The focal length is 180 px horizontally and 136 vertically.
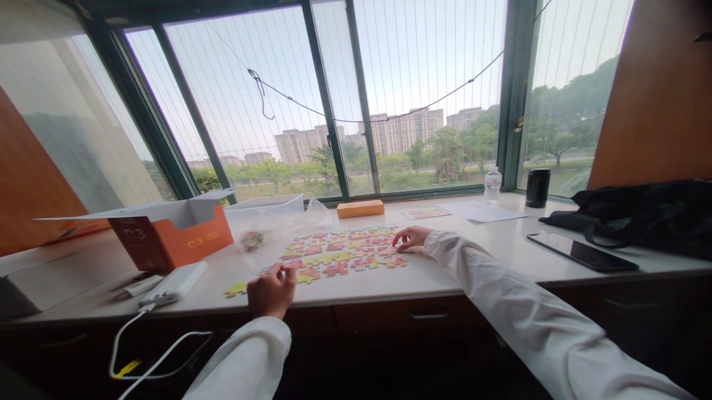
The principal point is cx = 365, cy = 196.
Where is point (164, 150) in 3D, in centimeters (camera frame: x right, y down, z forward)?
(-109.6, -33.4, 96.0)

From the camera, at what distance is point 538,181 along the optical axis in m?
0.725

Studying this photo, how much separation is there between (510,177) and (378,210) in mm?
872

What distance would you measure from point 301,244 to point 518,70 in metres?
1.400

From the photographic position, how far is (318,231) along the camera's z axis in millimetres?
709

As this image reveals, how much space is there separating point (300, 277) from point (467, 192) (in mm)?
1077

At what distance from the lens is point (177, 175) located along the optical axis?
0.994 meters

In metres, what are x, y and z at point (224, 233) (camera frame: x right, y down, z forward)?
(-0.519, 0.179, 0.651)

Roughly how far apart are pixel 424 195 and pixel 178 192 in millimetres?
1457

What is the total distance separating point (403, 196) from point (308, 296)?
855 mm

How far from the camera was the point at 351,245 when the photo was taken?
0.550 m

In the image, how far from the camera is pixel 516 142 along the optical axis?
38.81 inches

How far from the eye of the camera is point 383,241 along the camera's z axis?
558mm

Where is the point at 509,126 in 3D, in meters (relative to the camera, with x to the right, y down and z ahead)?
(0.781, -0.509, 0.951)

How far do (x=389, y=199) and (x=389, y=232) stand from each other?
18.79 inches

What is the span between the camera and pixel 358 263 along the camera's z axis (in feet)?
1.474

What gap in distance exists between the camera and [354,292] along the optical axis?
0.353 metres

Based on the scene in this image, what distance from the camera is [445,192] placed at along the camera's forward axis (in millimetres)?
1058
